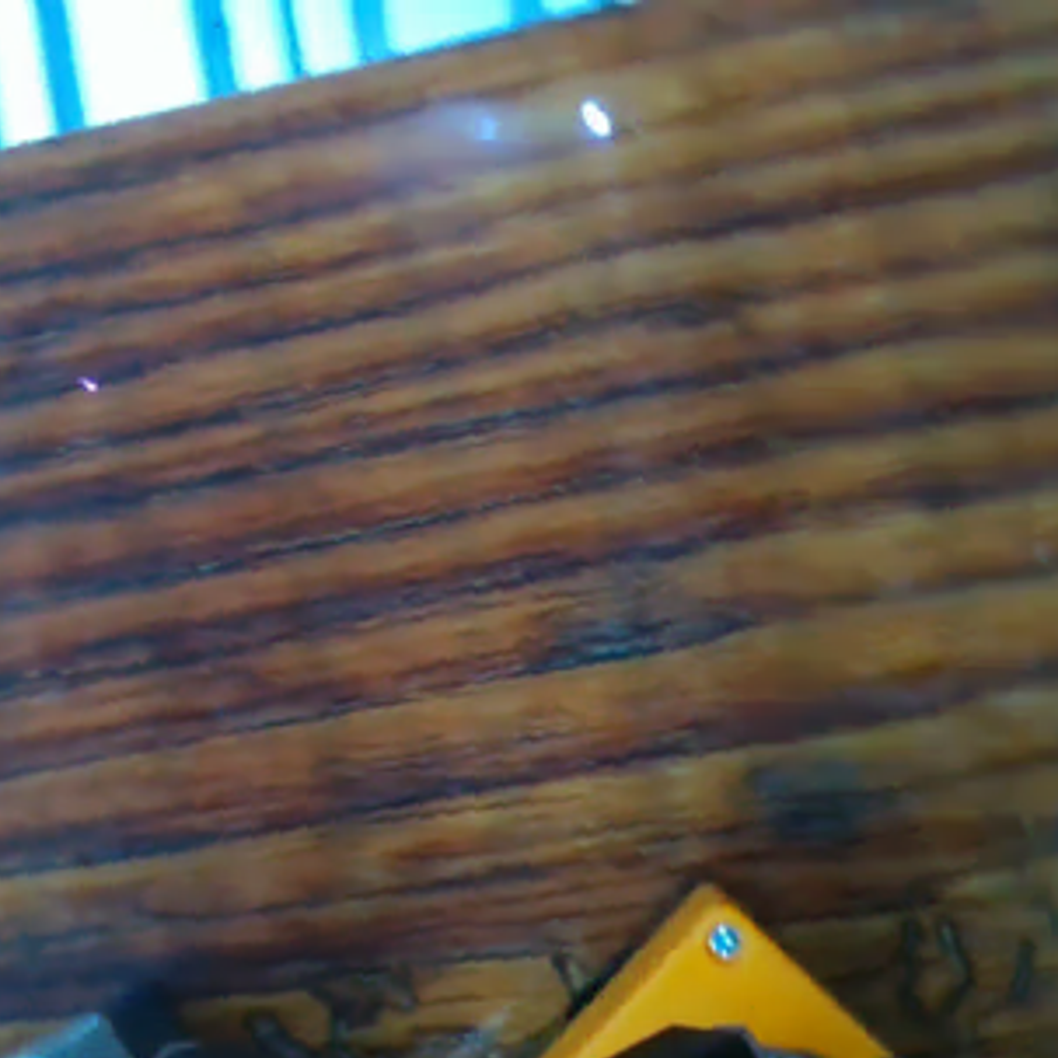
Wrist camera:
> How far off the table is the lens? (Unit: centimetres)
38.6 cm
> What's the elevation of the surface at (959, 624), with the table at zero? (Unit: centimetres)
0.0 cm
